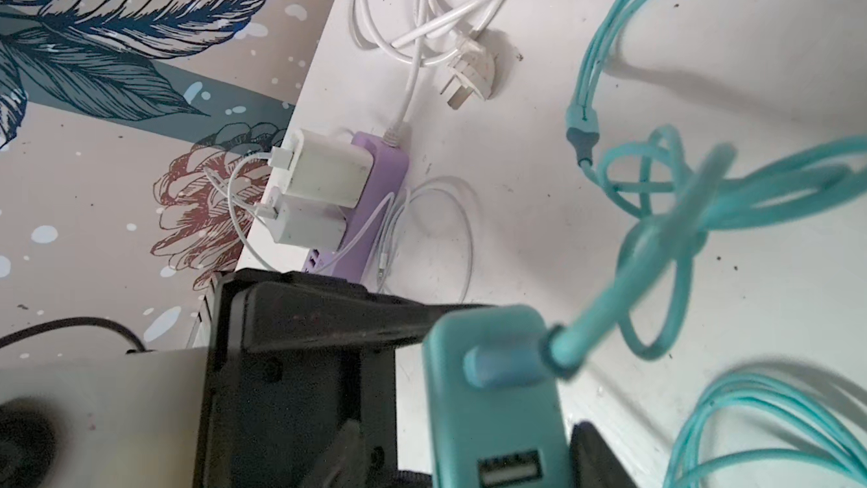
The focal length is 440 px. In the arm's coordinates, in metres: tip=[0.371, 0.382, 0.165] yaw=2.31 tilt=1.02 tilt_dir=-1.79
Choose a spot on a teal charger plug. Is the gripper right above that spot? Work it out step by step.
Teal charger plug: at (501, 479)
Going straight down, the gripper lands at: (686, 386)
Error right in the picture ≈ 0.012 m (as if seen from straight overhead; perspective puts the point's pixel left of the landing spot)
Error up in the picture ≈ -0.004 m
Picture right, in the arm's axes = (cos(yaw), sin(yaw)) = (cos(2.31), sin(2.31)) = (-0.674, 0.739)
Picture up, in the arm's axes = (-sin(yaw), cos(yaw)) = (-0.739, -0.674)
Move = error right × picture right + error up × picture up = 0.012 × (-0.674, 0.739) + (-0.004) × (-0.739, -0.674) = (-0.005, 0.012) m
Target = tip + move = (0.371, 0.382) + (-0.005, 0.012) = (0.366, 0.394) m
Distance to move = √((-0.005)² + 0.012²) = 0.013 m
Lined up (within 0.02 m)? 0.013 < 0.02, so yes
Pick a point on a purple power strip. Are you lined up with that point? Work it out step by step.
Purple power strip: at (389, 169)
Going straight down, the gripper lands at: (686, 386)
Error right in the picture ≈ -0.204 m
Error up in the picture ≈ 0.147 m
Picture right, in the arm's axes = (cos(yaw), sin(yaw)) = (cos(2.31), sin(2.31)) = (-0.674, 0.739)
Picture up, in the arm's axes = (-sin(yaw), cos(yaw)) = (-0.739, -0.674)
Move = error right × picture right + error up × picture up = -0.204 × (-0.674, 0.739) + 0.147 × (-0.739, -0.674) = (0.029, -0.250) m
Target = tip + move = (0.371, 0.382) + (0.029, -0.250) = (0.400, 0.132) m
Distance to move = √(0.029² + (-0.250)²) = 0.252 m
Lined up (within 0.02 m)? 0.252 ≥ 0.02, so no
